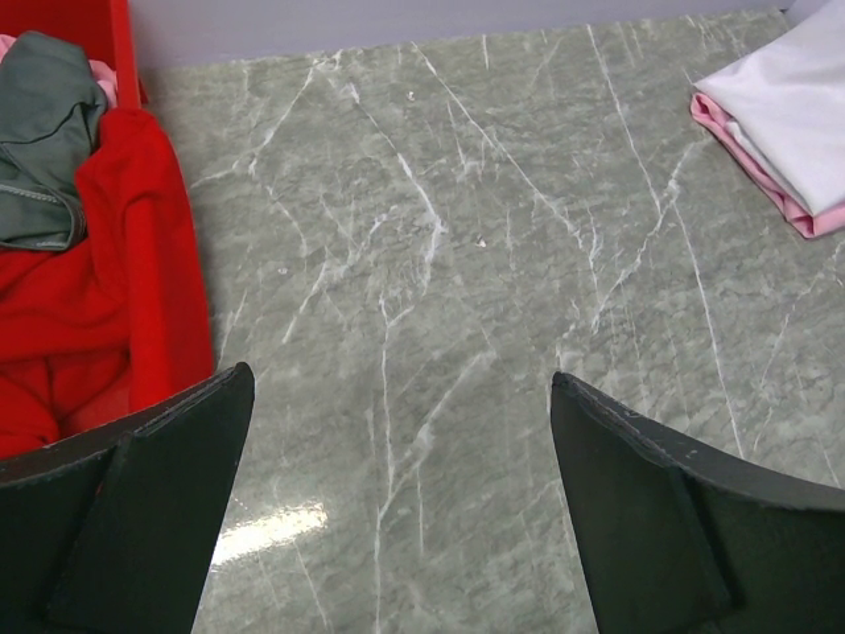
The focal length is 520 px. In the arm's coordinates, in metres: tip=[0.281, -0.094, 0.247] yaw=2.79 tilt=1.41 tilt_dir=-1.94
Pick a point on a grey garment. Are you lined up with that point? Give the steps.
Grey garment: pixel (54, 105)
Going straight down, the gripper lands at: (366, 518)
Gap right in the picture ≈ -0.253 m
Gap up in the picture ≈ 0.265 m
Picture right, in the arm's axes = (cos(yaw), sin(yaw)) = (cos(2.79), sin(2.79)) = (-0.939, 0.344)
Picture up, in the arm's axes = (-sin(yaw), cos(yaw)) = (-0.344, -0.939)
Move = gap right × picture right + gap up × picture up = -0.253 × (-0.939, 0.344) + 0.265 × (-0.344, -0.939) = (0.146, -0.336) m
Target = tip + move = (0.281, -0.094) + (0.146, -0.336) = (0.427, -0.430) m
Length of the move = √(0.146² + (-0.336)²) = 0.366 m
Lined up (within 0.02 m)? 0.366 ≥ 0.02, so no
